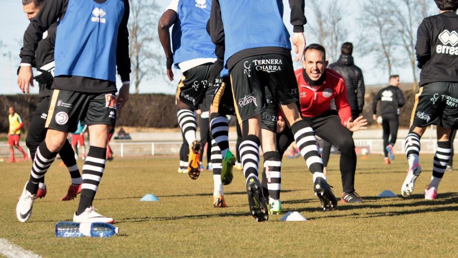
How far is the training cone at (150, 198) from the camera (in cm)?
1628.1
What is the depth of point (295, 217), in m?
11.406
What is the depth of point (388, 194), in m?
16.859
